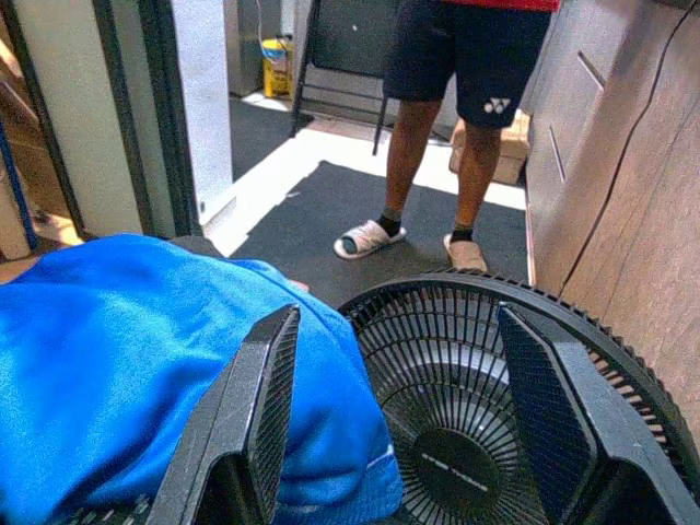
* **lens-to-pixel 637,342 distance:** 0.607 m
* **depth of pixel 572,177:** 1.080 m
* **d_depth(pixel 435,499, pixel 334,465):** 0.185 m
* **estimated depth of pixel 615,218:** 0.785 m
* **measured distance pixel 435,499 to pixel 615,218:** 0.643 m
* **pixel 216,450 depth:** 0.069 m
